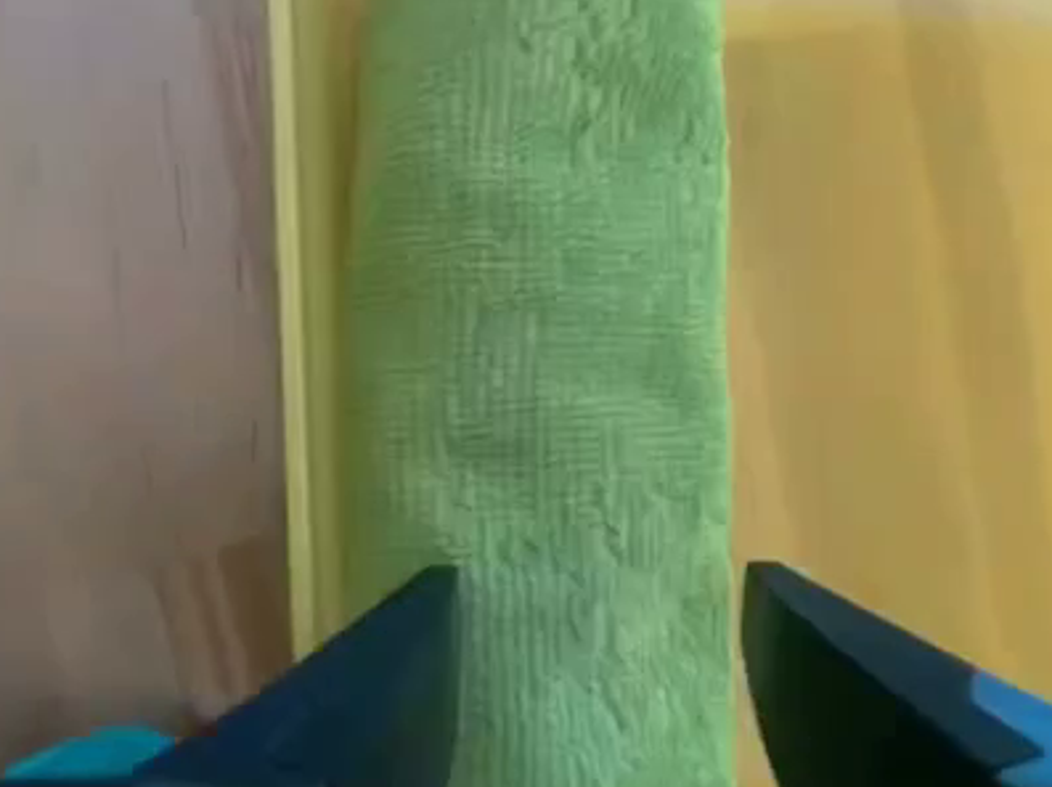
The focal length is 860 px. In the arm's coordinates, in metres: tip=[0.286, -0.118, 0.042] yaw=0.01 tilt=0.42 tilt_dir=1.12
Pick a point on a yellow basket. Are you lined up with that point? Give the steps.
Yellow basket: pixel (939, 372)
Spot straight below the gripper: (590, 596)
Error right in the picture ≈ 0.089 m
Error up in the picture ≈ 0.036 m
Picture right, in the arm's axes = (cos(yaw), sin(yaw)) = (cos(0.01), sin(0.01)) = (1.000, 0.010)
Picture up, in the arm's axes = (-sin(yaw), cos(yaw)) = (-0.010, 1.000)
Move = error right × picture right + error up × picture up = 0.089 × (1.000, 0.010) + 0.036 × (-0.010, 1.000) = (0.089, 0.037) m
Target = tip + move = (0.286, -0.118) + (0.089, 0.037) = (0.375, -0.081) m
Length of the move = √(0.089² + 0.037²) = 0.096 m
Lined up (within 0.02 m)? 0.096 ≥ 0.02, so no
